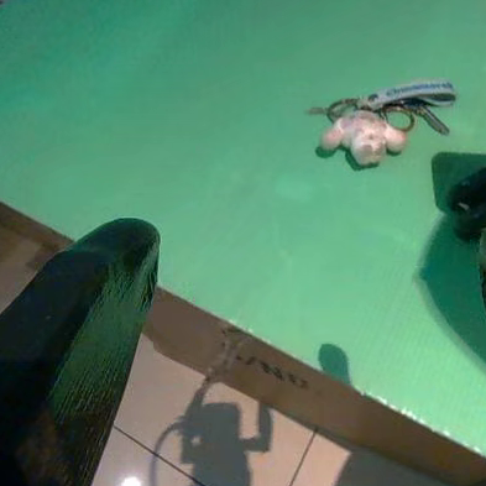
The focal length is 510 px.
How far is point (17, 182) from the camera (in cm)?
33.3
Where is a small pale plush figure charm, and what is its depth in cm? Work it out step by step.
Position in the image: (361, 131)
Opposite edges: (333, 124), (398, 151)
Size in the image = sqrt((398 - 333)^2 + (151 - 124)^2) = 70 px
Physical size: about 4.5 cm
Depth = focal length * physical size / size in the image = 510 * 4.5 / 70 = 32.8 cm
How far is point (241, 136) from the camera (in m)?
0.342
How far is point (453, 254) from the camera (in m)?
0.280
